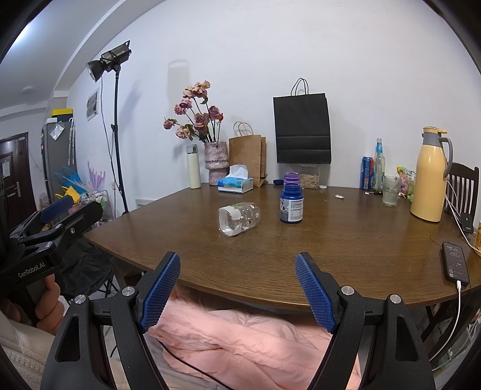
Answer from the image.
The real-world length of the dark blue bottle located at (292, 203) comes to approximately 10.2 centimetres.
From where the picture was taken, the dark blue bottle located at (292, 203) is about 44.9 centimetres away.
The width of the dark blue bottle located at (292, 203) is 6.0 centimetres.
